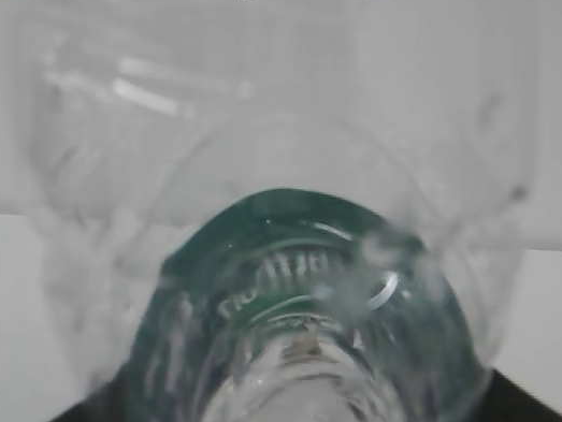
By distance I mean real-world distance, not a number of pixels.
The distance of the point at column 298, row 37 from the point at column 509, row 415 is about 36.4 cm.
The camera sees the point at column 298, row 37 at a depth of 39.9 cm.
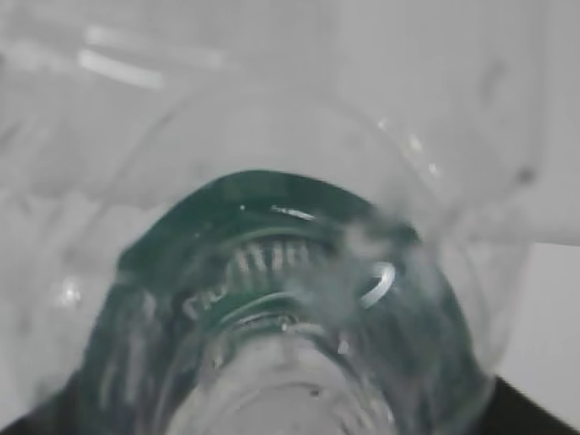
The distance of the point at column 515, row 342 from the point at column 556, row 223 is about 15.3 cm.
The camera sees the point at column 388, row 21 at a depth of 40.6 cm.
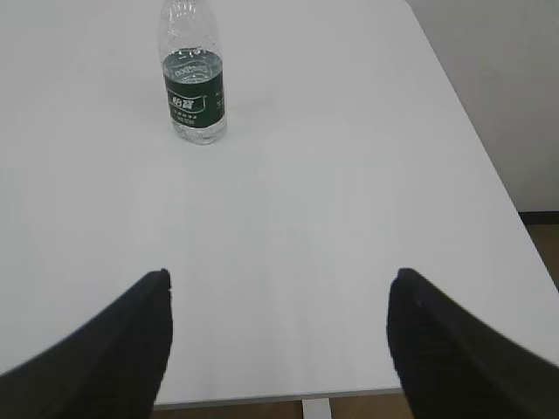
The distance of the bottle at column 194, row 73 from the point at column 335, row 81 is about 22.1 cm.
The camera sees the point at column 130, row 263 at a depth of 37.0 cm.
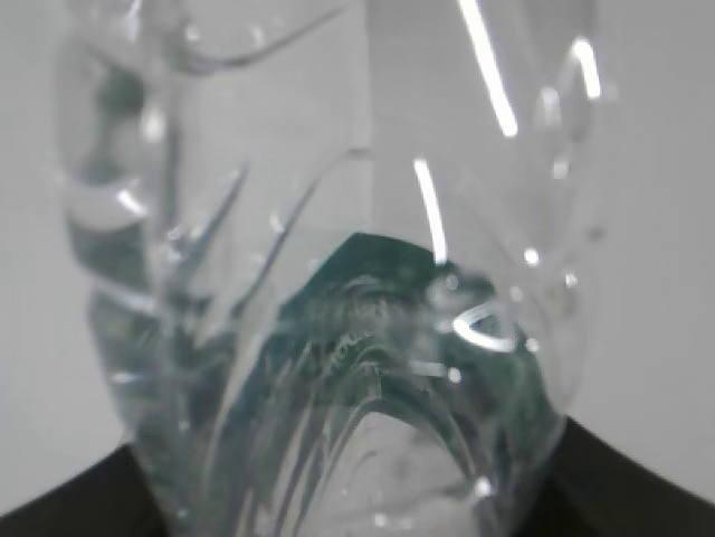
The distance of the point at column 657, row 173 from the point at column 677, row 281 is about 7.2 cm.
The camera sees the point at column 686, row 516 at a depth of 6.1 cm.
